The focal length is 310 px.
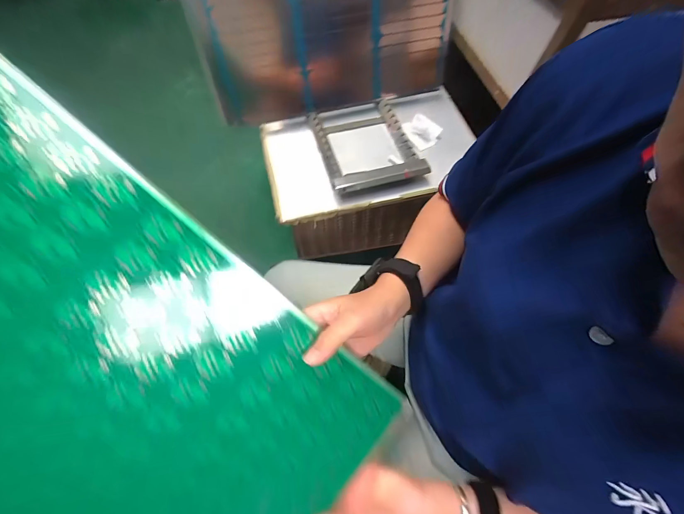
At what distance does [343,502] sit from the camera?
0.298 m

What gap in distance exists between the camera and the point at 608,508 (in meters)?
0.182

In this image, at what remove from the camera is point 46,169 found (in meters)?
0.233

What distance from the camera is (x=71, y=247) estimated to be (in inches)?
9.45

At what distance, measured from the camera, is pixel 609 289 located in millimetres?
179

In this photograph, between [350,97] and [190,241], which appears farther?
[350,97]

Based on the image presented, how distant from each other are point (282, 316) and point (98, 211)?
17.1 centimetres

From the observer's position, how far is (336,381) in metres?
0.307

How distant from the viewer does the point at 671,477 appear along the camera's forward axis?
0.158 m

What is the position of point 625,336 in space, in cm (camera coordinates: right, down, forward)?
(15.9, 4.4, 17.3)

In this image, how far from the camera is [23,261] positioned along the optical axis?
0.233 metres

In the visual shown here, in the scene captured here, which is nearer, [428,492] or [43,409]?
[43,409]

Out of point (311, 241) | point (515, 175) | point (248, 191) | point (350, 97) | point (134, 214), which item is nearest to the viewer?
point (515, 175)

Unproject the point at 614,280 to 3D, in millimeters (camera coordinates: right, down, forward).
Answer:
(156, 14, 177)

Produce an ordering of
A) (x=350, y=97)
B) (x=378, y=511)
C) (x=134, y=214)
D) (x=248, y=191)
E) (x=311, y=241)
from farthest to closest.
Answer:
(x=248, y=191) → (x=350, y=97) → (x=311, y=241) → (x=378, y=511) → (x=134, y=214)

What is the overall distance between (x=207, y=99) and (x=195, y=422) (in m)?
1.496

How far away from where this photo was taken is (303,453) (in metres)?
0.298

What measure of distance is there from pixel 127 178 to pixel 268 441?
0.262 meters

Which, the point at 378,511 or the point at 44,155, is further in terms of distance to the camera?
the point at 378,511

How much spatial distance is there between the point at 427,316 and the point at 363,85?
1056 mm

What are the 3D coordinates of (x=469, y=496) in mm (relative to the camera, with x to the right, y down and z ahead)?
(124, 234, 301)

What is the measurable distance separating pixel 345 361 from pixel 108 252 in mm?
228

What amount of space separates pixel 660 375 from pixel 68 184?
0.400 meters
